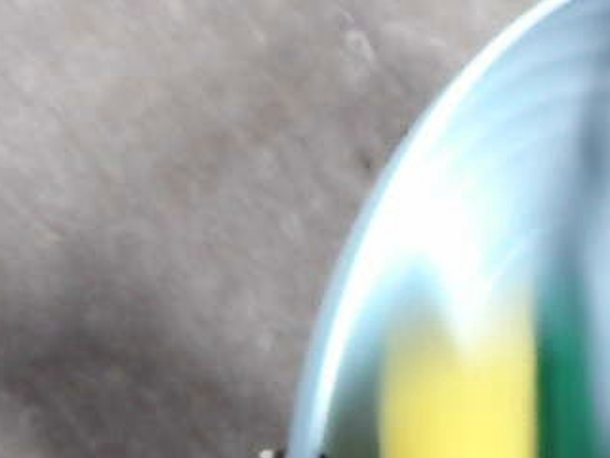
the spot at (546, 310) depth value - 18.0 cm
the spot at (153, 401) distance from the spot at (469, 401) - 13.5 cm
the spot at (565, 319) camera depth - 18.3 cm
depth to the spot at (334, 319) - 12.0 cm
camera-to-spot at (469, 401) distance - 16.8 cm
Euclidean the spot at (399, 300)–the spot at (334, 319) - 3.8 cm
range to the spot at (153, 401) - 27.3 cm
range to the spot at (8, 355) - 26.2 cm
